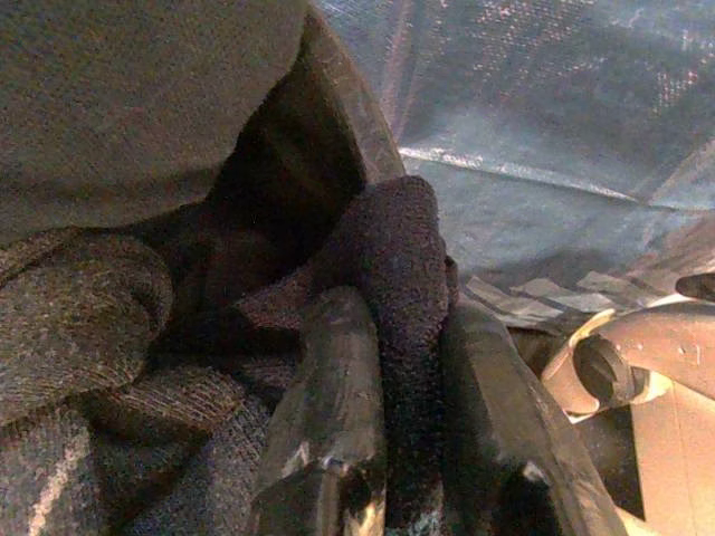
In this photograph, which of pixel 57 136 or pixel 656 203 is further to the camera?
pixel 656 203

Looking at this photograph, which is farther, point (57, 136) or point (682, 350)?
point (682, 350)

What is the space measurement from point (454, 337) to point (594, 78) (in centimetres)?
28.2

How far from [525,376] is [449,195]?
35.0 centimetres

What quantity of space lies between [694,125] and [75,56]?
14.91 inches

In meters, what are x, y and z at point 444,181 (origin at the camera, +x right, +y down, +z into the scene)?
(0.070, -0.073, 0.386)

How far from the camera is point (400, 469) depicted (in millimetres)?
72

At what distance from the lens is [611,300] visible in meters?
0.55

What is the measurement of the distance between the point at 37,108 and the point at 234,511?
0.07 m

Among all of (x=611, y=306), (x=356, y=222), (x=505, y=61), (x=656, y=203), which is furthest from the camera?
(x=611, y=306)

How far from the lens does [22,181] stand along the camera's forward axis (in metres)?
0.07

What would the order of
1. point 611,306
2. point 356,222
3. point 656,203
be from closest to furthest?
point 356,222 < point 656,203 < point 611,306

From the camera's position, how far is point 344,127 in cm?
10.8

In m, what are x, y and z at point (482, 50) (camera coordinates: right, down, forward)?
(0.073, -0.132, 0.274)

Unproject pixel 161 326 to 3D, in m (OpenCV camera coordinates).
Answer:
(-0.043, 0.013, 0.099)

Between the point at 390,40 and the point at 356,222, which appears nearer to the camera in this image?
the point at 356,222

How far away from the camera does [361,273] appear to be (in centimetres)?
8.9

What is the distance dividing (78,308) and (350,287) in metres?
0.05

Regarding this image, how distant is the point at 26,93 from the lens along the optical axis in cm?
6.1

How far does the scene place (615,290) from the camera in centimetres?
52.9

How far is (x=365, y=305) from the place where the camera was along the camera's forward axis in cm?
8.1

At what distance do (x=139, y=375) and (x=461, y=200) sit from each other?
358 millimetres

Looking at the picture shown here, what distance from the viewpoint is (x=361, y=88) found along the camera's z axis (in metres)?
0.11
